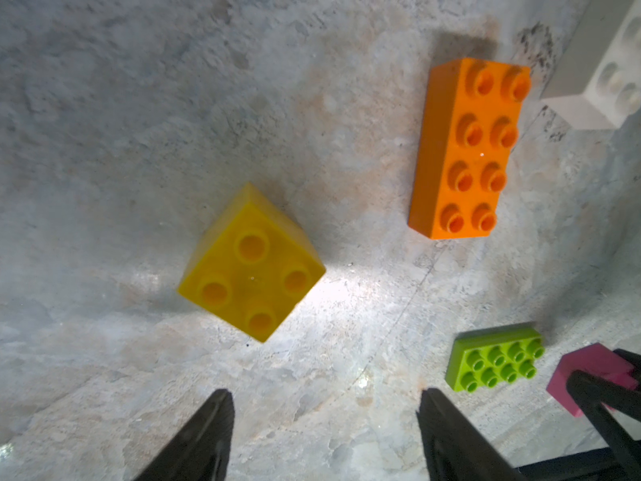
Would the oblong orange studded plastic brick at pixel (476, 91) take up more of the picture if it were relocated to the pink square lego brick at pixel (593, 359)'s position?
no

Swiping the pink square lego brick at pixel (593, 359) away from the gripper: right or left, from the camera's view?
right

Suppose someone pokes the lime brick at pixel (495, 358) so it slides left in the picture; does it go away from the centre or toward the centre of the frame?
toward the centre

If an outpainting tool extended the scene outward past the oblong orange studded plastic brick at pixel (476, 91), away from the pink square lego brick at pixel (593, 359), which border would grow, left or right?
left

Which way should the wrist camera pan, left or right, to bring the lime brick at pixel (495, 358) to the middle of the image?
right

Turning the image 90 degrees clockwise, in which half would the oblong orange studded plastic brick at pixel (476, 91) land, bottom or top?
bottom

